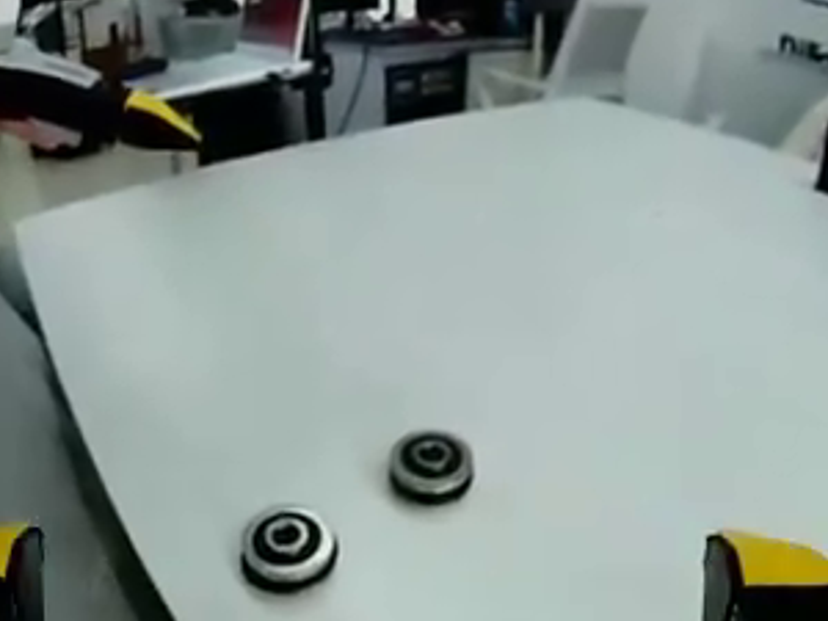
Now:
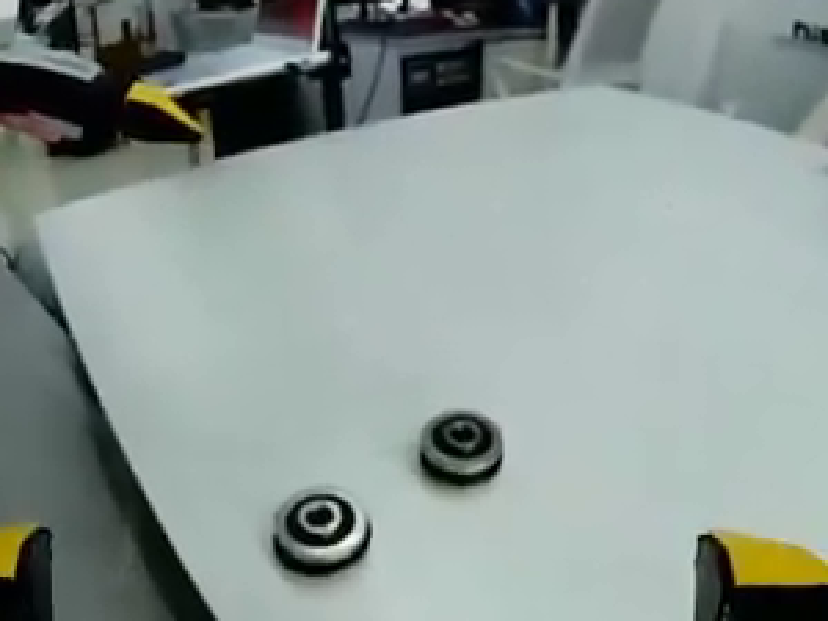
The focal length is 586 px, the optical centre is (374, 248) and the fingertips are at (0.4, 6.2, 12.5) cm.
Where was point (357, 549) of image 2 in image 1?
[324, 567]
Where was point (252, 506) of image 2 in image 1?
[222, 521]
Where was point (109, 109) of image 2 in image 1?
[107, 115]
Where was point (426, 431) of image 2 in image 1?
[395, 450]
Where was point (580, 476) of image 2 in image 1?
[554, 493]
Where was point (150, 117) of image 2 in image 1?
[150, 124]
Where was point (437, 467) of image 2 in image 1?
[405, 487]
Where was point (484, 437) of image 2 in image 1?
[454, 456]
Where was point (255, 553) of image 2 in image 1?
[223, 569]
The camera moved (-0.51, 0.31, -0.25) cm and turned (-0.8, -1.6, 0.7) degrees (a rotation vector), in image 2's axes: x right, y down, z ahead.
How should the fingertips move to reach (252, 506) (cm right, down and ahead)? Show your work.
Match in image 1: (222, 521)
Lens distortion: too large to triangulate
Depth by eye ≈ 26.7 cm
Right of the camera ≈ -6.1 cm
Down from the camera ≈ 12.8 cm
From the fingertips = (right, down, depth) − fingertips = (-6.1, 12.8, 26.7) − (0.4, 6.2, 12.5) = (-6.5, 6.6, 14.2) cm
Between the fingers? no
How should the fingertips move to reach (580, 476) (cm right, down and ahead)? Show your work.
Match in image 1: (554, 493)
Lens distortion: too large to triangulate
Depth by eye ≈ 27.7 cm
Right of the camera ≈ 10.8 cm
Down from the camera ≈ 11.9 cm
From the fingertips = (right, down, depth) − fingertips = (10.8, 11.9, 27.7) − (0.4, 6.2, 12.5) = (10.4, 5.7, 15.2) cm
Between the fingers? no
